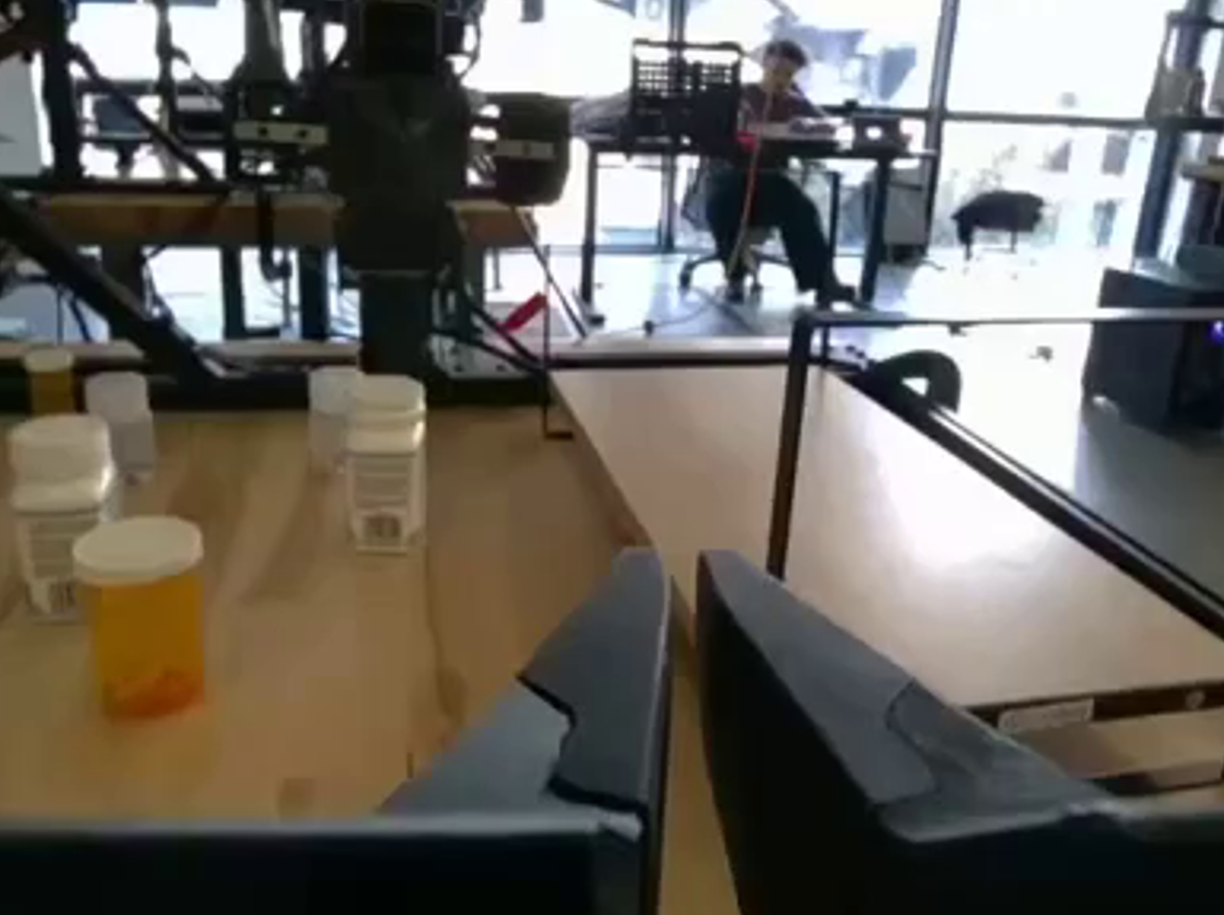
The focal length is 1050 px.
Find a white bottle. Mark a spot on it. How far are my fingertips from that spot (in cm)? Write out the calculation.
Where the fingertips would meet: at (712, 614), depth ≈ 10.9 cm
White bottle: at (61, 487), depth ≈ 44.1 cm
Forward = object depth - fingertip depth = 44.1 - 10.9 = 33.2 cm
Right of the fingertips ≈ -24.4 cm
Down from the fingertips ≈ 0.3 cm
Distance = √(forward² + right² + down²) = √(33.2² + (-24.4)² + 0.3²) = 41.2 cm
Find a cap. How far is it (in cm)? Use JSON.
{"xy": [135, 551], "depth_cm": 38.1}
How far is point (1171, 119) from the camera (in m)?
3.767
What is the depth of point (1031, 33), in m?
3.944
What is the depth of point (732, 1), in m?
3.820
